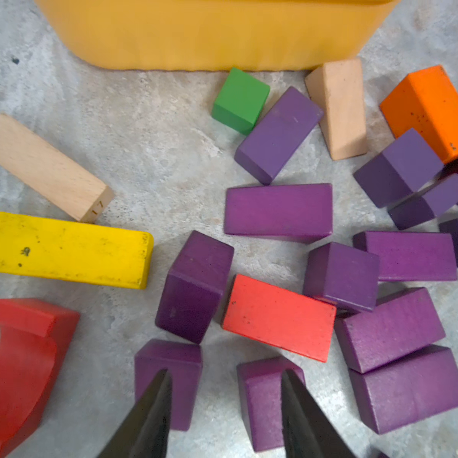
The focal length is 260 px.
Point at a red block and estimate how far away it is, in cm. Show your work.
Location: (272, 315)
Edge pixels: (229, 301), (331, 335)
Apparent size = √((331 − 229)² + (335 − 301)²) = 108 px
Real size ≈ 5.9 cm
Depth = focal length × real size / apparent size = 260 × 5.9 / 108 = 14.2 cm
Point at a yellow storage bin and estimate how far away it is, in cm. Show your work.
Location: (119, 34)
Edge pixels: (58, 35), (371, 35)
Apparent size = 371 − 58 = 313 px
Real size ≈ 18.9 cm
Depth = focal length × real size / apparent size = 260 × 18.9 / 313 = 15.7 cm
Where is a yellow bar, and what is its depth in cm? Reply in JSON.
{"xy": [15, 244], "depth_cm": 13.3}
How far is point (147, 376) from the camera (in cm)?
12.2
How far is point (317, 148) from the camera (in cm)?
18.2
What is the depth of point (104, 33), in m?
0.142
